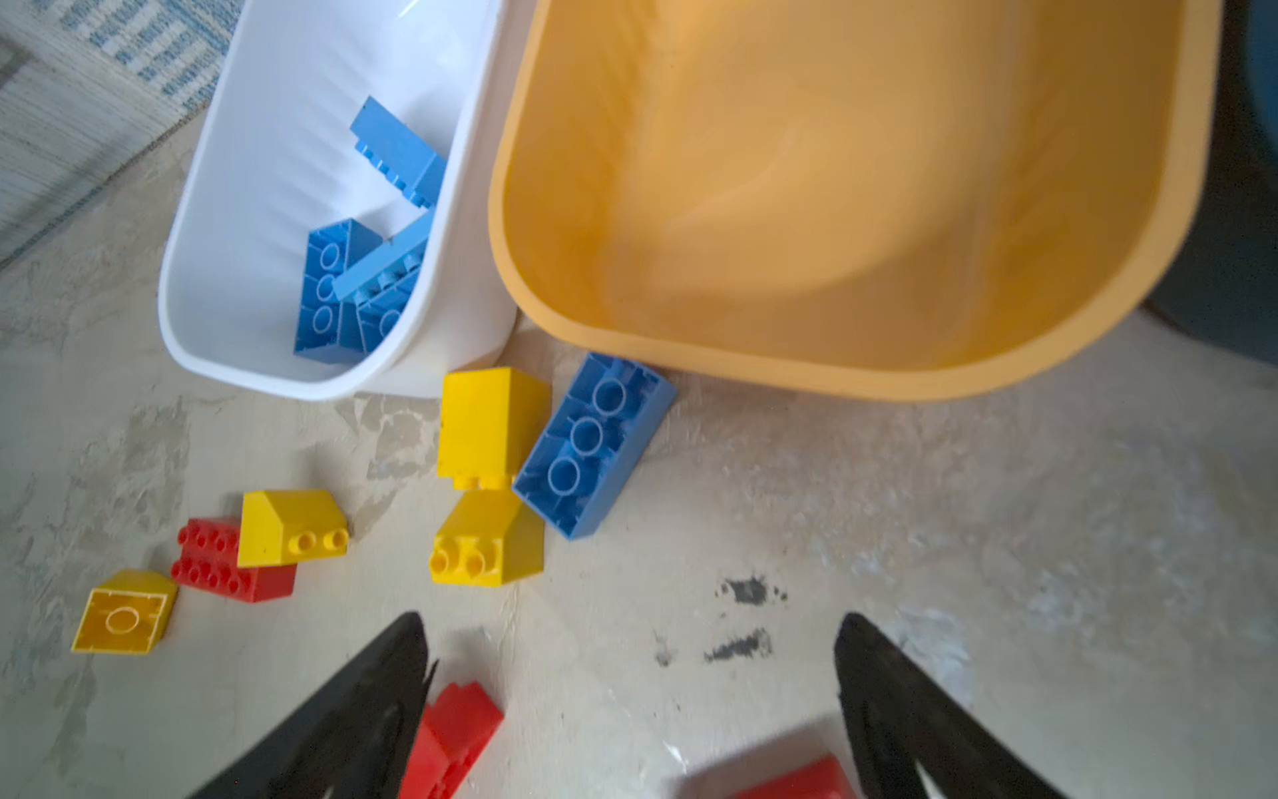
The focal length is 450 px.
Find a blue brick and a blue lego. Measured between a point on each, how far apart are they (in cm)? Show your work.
Blue brick: pixel (330, 342), depth ≈ 22.4 cm
Blue lego: pixel (393, 148), depth ≈ 21.0 cm
Offset in the image plane ≈ 9.2 cm
Depth offset = 22.4 − 21.0 = 1.4 cm
Distance = √(offset in the image plane² + depth offset²) = √(9.2² + 1.4²) = 9.3 cm
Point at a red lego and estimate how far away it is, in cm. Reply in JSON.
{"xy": [206, 570], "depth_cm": 22.6}
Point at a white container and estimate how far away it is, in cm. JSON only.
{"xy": [281, 178], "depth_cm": 23.5}
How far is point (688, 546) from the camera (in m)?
0.167
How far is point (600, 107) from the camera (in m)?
0.175
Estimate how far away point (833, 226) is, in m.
0.165
